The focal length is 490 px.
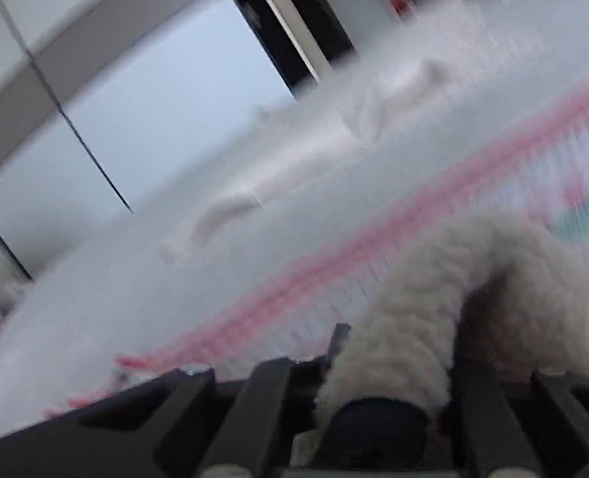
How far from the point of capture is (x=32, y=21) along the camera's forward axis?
5.592 feet

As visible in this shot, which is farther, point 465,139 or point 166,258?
point 166,258

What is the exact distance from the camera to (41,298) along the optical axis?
106.1 cm

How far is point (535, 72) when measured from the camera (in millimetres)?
410

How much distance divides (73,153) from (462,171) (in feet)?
6.41

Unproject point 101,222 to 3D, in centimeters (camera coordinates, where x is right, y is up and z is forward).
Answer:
(-86.5, 6.6, 206.6)

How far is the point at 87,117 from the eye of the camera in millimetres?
1878

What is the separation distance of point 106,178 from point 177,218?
1.39 m

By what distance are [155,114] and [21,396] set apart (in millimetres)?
1512

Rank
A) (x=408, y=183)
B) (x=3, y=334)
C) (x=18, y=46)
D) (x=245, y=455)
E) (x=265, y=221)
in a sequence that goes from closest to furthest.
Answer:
1. (x=245, y=455)
2. (x=408, y=183)
3. (x=265, y=221)
4. (x=3, y=334)
5. (x=18, y=46)

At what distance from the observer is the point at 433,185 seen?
0.35 meters

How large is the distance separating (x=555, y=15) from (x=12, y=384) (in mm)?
908

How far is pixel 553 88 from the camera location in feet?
1.18

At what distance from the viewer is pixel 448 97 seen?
48.6 cm

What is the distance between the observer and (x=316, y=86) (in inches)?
40.21

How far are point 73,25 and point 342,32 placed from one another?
7.042 feet

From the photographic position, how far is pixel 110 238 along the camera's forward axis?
107.5 centimetres

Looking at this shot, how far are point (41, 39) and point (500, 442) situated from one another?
7.159 feet

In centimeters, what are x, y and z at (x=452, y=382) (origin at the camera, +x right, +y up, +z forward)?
(2.9, -2.8, 8.7)

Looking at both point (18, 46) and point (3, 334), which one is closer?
point (3, 334)

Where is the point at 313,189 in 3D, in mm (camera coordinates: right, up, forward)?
(19, 50, 494)

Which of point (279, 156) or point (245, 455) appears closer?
point (245, 455)

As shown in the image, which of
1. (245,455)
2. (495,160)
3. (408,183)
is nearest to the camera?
(245,455)
